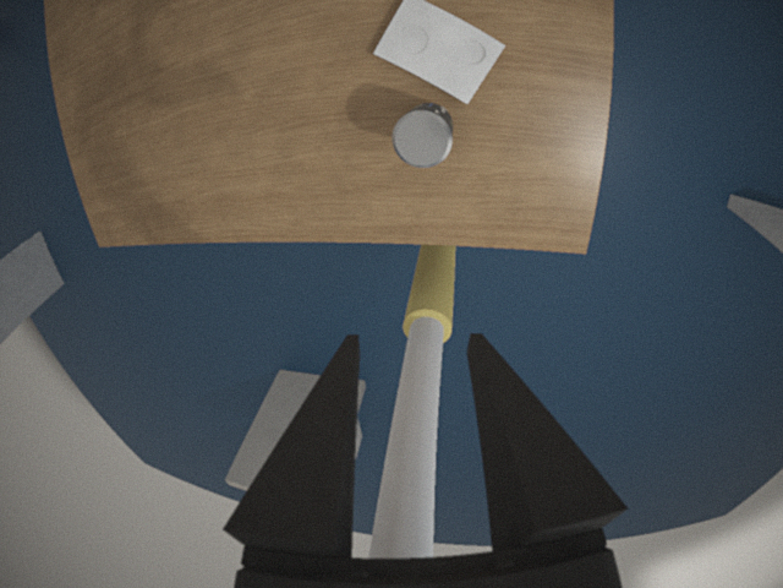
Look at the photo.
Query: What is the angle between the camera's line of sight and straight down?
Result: roughly 37 degrees
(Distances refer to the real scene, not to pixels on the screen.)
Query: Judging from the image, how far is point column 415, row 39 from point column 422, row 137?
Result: roughly 16 centimeters
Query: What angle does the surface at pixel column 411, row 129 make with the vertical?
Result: roughly 90 degrees
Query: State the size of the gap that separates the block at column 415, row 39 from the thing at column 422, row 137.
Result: roughly 2 centimeters
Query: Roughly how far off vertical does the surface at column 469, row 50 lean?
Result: roughly 89 degrees
